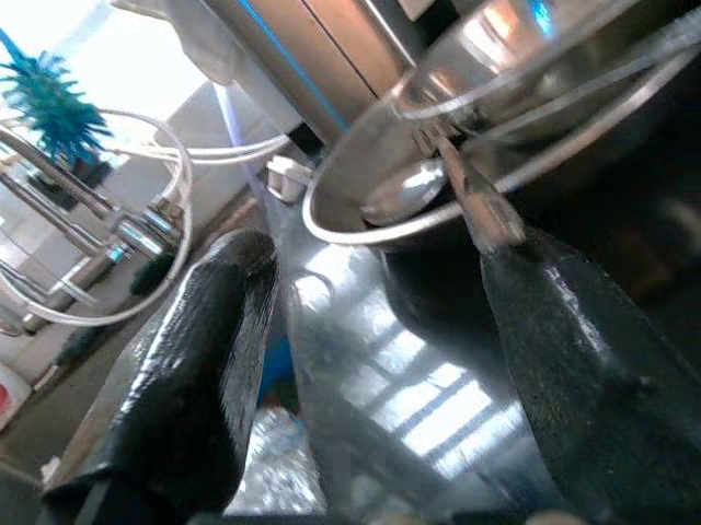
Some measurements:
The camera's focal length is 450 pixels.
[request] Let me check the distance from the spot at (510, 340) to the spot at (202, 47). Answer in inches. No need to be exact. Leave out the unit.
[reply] 15
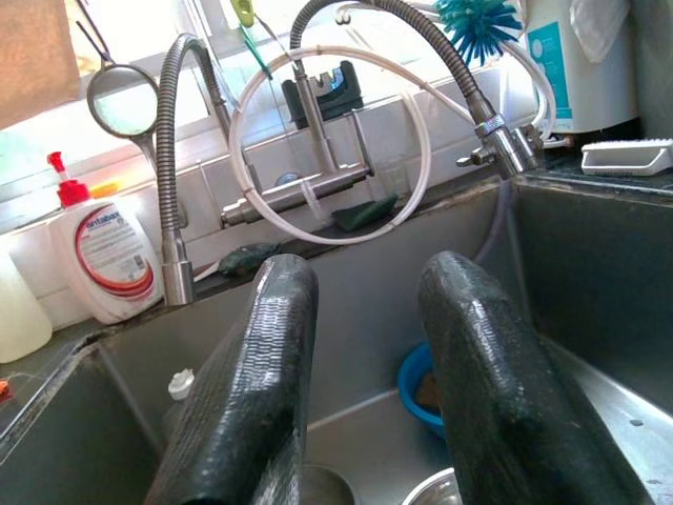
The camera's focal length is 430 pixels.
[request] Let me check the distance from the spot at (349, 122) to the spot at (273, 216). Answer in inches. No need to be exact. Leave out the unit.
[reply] 6
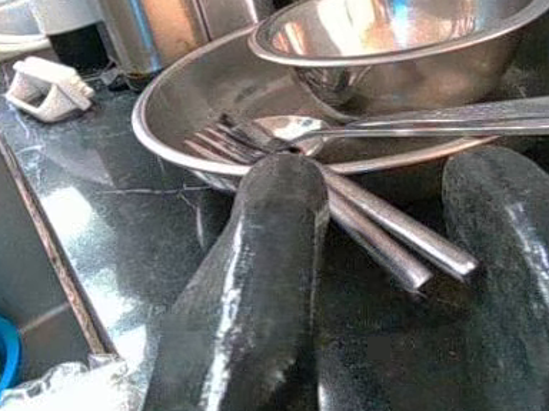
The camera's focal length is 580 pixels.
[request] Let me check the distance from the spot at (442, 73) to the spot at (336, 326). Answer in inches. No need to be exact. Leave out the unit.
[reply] 3
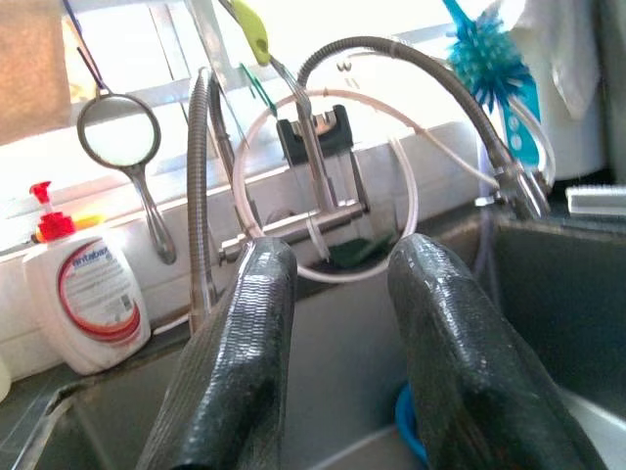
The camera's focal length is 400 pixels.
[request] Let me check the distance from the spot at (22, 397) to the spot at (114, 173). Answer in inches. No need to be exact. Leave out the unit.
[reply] 10
